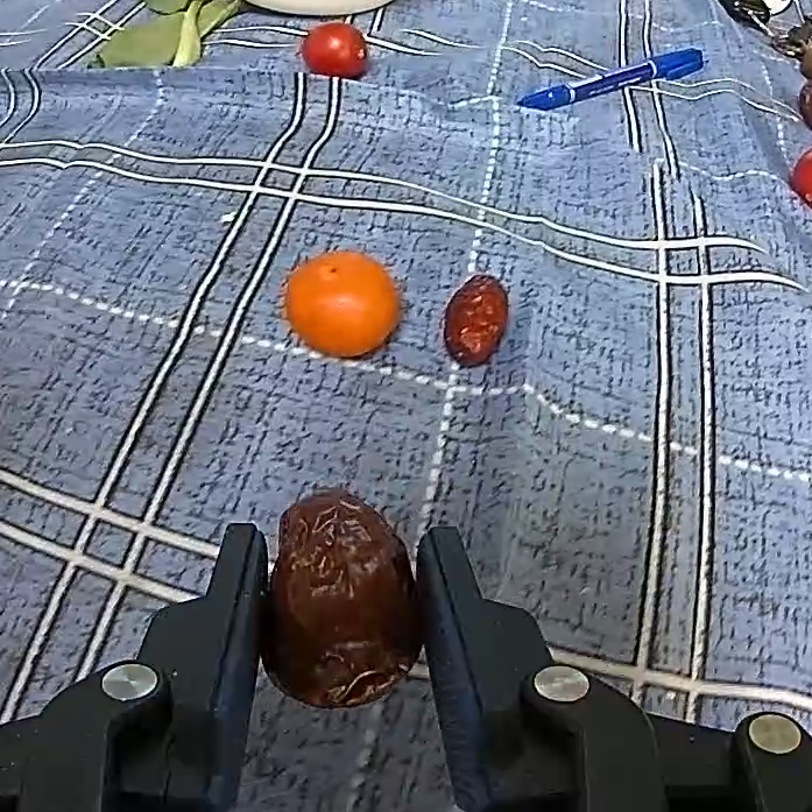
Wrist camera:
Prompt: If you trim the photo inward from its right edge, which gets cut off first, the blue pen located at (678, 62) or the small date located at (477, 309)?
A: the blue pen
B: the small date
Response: A

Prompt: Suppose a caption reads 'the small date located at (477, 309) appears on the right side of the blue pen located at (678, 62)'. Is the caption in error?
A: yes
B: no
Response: A

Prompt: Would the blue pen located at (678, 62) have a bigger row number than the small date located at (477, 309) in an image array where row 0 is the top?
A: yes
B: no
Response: B

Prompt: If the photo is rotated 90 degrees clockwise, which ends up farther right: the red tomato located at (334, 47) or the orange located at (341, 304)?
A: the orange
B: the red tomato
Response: B

